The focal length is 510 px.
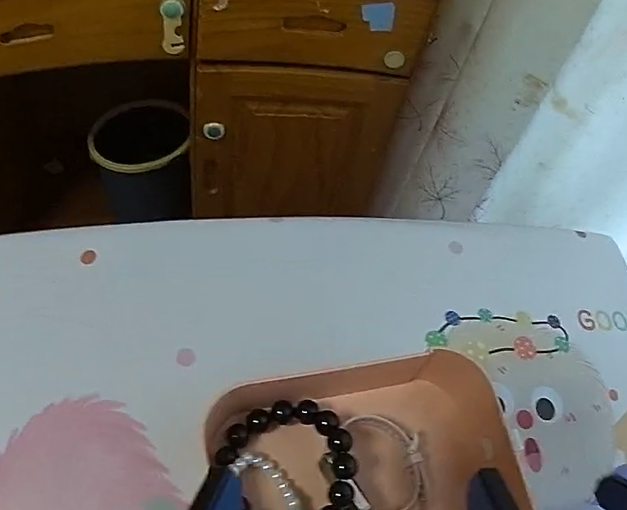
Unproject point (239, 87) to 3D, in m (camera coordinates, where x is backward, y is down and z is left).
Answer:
(-0.749, -0.261, 0.115)

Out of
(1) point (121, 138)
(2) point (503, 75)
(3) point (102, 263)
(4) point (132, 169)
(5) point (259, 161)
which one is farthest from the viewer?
(1) point (121, 138)

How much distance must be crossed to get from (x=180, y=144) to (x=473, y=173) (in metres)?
0.720

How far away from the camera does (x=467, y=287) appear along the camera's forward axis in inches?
15.38

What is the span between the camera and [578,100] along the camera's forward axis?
40.8 cm

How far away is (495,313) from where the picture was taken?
0.381 m

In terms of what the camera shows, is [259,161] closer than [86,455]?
No

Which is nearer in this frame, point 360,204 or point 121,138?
point 360,204

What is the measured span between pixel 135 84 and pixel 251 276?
36.82 inches

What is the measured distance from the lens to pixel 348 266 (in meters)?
0.384

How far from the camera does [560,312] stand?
394 millimetres

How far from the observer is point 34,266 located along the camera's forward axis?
344 mm

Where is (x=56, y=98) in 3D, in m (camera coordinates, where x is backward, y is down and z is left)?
(-1.117, -0.417, 0.640)

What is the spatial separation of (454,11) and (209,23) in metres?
0.340

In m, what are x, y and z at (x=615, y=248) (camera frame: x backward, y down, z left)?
(-0.460, -0.019, -0.310)

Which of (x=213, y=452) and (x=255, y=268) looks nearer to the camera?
(x=213, y=452)

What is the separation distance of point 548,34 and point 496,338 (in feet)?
1.039

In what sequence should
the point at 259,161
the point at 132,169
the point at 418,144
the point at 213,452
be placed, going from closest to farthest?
the point at 213,452, the point at 418,144, the point at 259,161, the point at 132,169

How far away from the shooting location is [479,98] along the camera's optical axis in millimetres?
592

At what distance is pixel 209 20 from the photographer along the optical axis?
0.646 m

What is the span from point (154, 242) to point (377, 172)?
24.66 inches

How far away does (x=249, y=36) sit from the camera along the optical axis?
67.6cm

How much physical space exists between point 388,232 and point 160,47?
480mm
